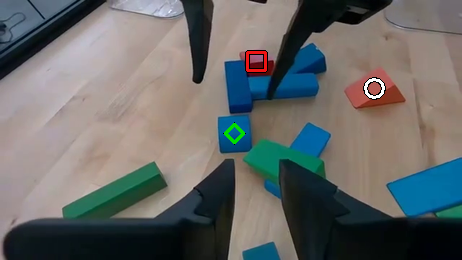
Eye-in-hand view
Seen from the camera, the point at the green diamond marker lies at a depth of 22 centimetres.
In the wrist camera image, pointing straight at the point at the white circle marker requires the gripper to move up.
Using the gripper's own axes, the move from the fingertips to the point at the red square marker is 2 centimetres right, 4 centimetres up and 18 centimetres forward.
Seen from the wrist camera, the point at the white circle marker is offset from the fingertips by 14 centimetres right.
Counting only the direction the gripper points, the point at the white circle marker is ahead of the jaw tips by 15 centimetres.
